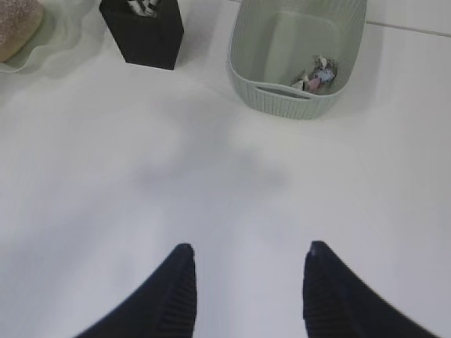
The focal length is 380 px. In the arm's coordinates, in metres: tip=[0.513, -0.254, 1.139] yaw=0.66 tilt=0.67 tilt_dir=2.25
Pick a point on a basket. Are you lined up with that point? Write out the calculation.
Basket: pixel (270, 94)
Where the gripper would land, going straight down: (247, 263)
Error right in the picture: about 0.029 m
Error up in the picture: about 0.197 m
Picture right, in the arm's axes = (cos(yaw), sin(yaw)) = (cos(0.66), sin(0.66)) = (0.790, 0.613)
Picture up, in the arm's axes = (-sin(yaw), cos(yaw)) = (-0.613, 0.790)
Move = error right * picture right + error up * picture up = 0.029 * (0.790, 0.613) + 0.197 * (-0.613, 0.790) = (-0.098, 0.173) m
Target = tip + move = (0.513, -0.254) + (-0.098, 0.173) = (0.415, -0.081) m
Distance to move = sqrt((-0.098)^2 + 0.173^2) = 0.199 m
Lined up (within 0.02 m)? 0.199 >= 0.02, so no
